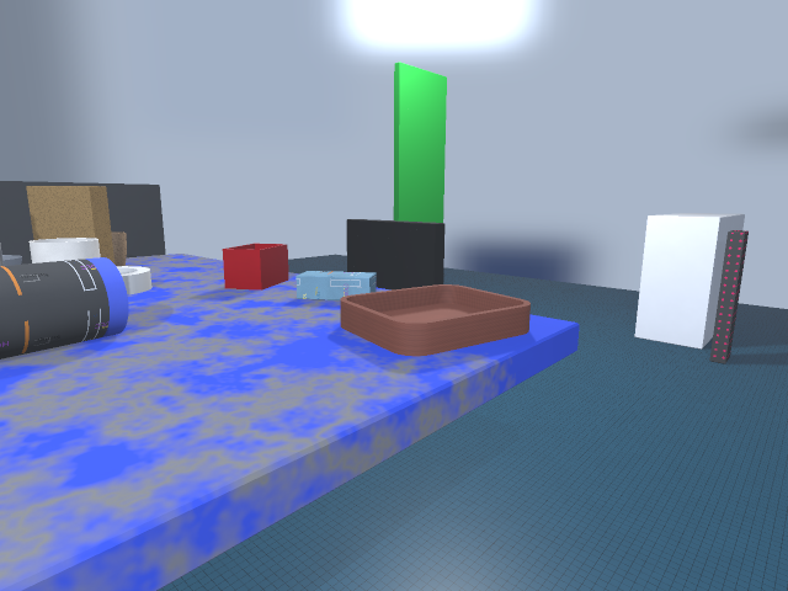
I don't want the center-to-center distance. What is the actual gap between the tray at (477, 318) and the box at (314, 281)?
6.6 centimetres.

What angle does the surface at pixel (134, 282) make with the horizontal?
90 deg.

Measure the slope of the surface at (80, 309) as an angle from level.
89 deg.

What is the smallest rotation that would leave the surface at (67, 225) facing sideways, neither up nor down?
0 deg.

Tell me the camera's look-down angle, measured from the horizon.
11 deg.

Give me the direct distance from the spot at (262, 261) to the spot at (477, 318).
33.8 centimetres.

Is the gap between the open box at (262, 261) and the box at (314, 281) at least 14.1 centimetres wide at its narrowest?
No.

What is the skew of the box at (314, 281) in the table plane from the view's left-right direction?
9 deg.

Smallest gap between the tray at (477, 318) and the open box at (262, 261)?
20.3 centimetres.

